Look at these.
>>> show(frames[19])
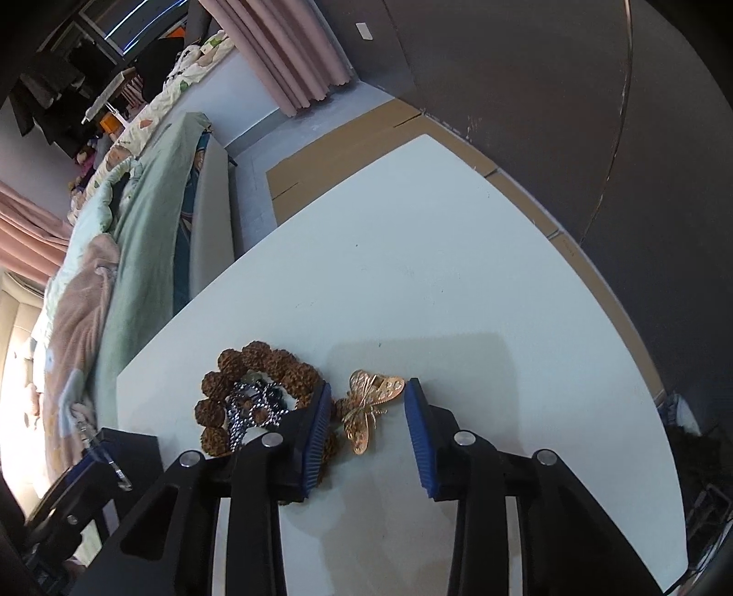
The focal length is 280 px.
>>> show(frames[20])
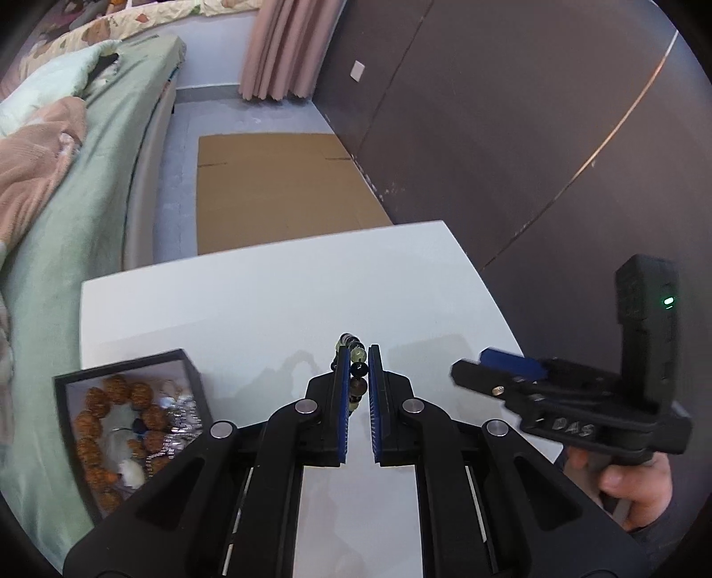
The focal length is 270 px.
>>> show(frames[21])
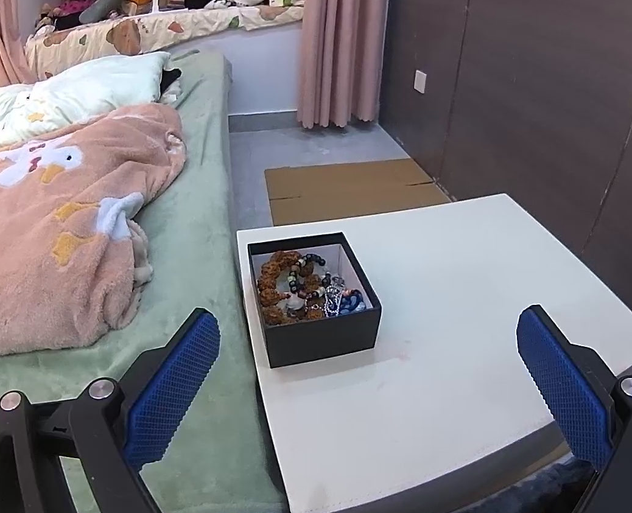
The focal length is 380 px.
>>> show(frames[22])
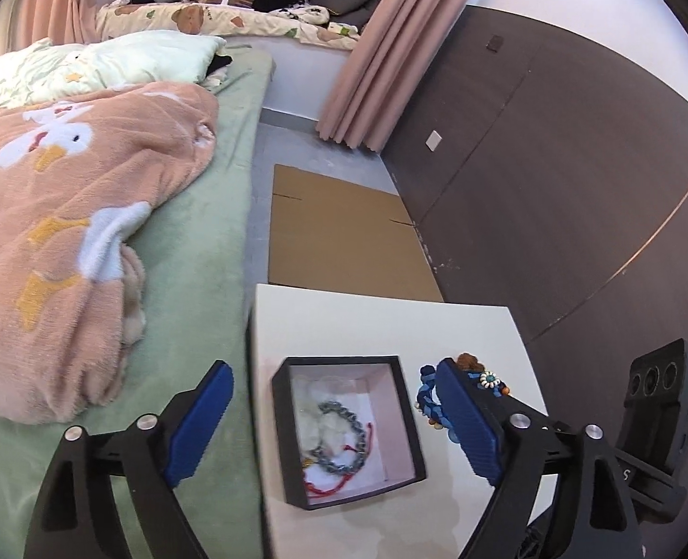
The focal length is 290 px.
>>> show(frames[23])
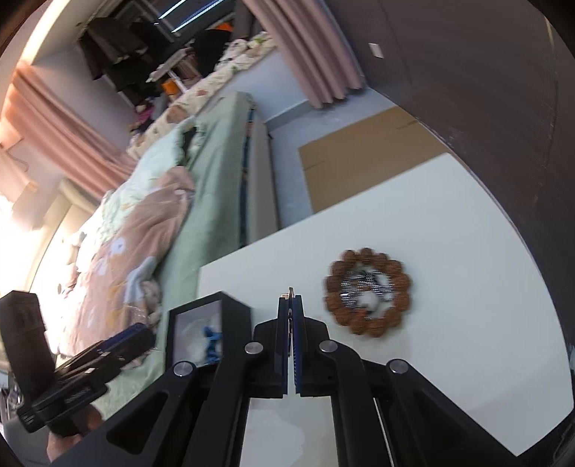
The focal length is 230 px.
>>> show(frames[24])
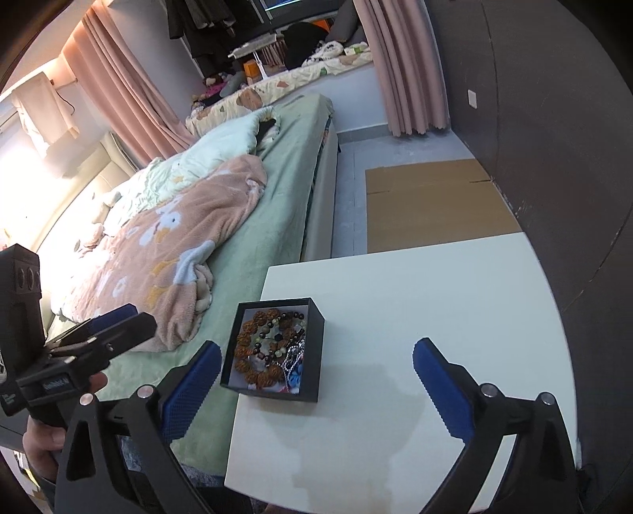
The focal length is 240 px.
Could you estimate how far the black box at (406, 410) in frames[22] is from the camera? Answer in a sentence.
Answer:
The depth at the black box at (406, 410) in frames[22] is 9.2 inches.
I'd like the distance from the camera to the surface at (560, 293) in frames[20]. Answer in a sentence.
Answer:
From where the picture was taken, the surface at (560, 293) in frames[20] is about 20.5 inches away.
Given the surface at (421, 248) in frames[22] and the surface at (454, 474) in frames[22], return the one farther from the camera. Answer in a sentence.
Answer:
Between the surface at (421, 248) in frames[22] and the surface at (454, 474) in frames[22], the one lying at greater depth is the surface at (421, 248) in frames[22].
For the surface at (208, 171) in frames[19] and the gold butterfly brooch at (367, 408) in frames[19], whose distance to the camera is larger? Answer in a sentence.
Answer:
Between the gold butterfly brooch at (367, 408) in frames[19] and the surface at (208, 171) in frames[19], the one that lies farther from the camera is the surface at (208, 171) in frames[19].
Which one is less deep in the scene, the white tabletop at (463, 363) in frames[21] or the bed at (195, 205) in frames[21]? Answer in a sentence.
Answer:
Looking at the white tabletop at (463, 363) in frames[21] and the bed at (195, 205) in frames[21], the camera sits closer to the white tabletop.
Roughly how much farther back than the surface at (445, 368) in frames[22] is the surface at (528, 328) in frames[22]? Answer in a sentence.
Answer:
Along the optical axis, the surface at (528, 328) in frames[22] is offset behind the surface at (445, 368) in frames[22] by 26.0 inches.
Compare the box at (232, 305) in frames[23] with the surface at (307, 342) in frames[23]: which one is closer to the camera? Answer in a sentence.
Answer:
Comparing the box at (232, 305) in frames[23] with the surface at (307, 342) in frames[23], the nearer to the camera is the surface at (307, 342) in frames[23].
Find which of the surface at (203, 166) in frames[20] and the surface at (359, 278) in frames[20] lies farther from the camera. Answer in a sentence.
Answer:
For the surface at (203, 166) in frames[20] versus the surface at (359, 278) in frames[20], the deeper object is the surface at (203, 166) in frames[20].
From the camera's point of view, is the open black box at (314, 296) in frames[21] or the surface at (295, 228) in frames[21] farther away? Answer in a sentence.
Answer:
Measured from the camera, the farther of the surface at (295, 228) in frames[21] and the open black box at (314, 296) in frames[21] is the surface at (295, 228) in frames[21].
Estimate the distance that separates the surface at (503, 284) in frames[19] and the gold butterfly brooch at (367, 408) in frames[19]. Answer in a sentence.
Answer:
The gold butterfly brooch at (367, 408) in frames[19] lies at a distance from the surface at (503, 284) in frames[19] of about 3.5 inches.
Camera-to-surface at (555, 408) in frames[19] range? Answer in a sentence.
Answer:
Seen from the camera, the surface at (555, 408) in frames[19] lies at a depth of 3.9 inches.
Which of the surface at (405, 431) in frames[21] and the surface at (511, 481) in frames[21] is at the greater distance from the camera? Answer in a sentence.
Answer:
Checking the surface at (405, 431) in frames[21] against the surface at (511, 481) in frames[21], the farther from the camera turns out to be the surface at (511, 481) in frames[21].
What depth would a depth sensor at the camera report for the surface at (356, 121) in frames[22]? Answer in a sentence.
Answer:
From where the picture was taken, the surface at (356, 121) in frames[22] is about 57.5 inches away.
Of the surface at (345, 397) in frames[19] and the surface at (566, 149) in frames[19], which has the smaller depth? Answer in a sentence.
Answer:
Out of the surface at (345, 397) in frames[19] and the surface at (566, 149) in frames[19], closest to the camera is the surface at (345, 397) in frames[19].
